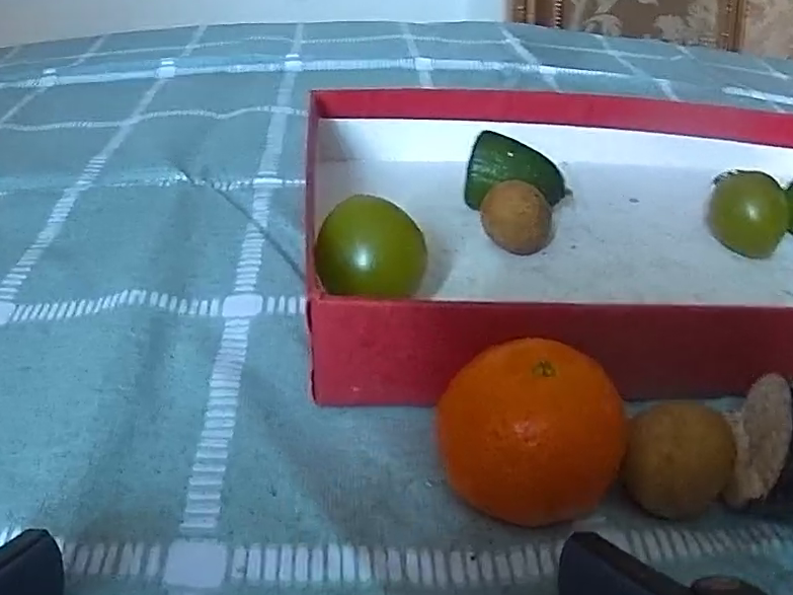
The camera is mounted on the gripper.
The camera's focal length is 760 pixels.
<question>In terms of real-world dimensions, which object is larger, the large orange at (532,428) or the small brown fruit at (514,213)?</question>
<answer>large orange</answer>
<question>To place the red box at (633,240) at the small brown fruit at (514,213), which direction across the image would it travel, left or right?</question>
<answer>left</answer>
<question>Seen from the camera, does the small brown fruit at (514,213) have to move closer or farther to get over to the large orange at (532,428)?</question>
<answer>closer</answer>
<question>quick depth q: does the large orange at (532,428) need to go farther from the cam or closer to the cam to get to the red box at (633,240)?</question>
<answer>farther</answer>
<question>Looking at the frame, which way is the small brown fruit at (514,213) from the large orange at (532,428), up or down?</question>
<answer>up</answer>
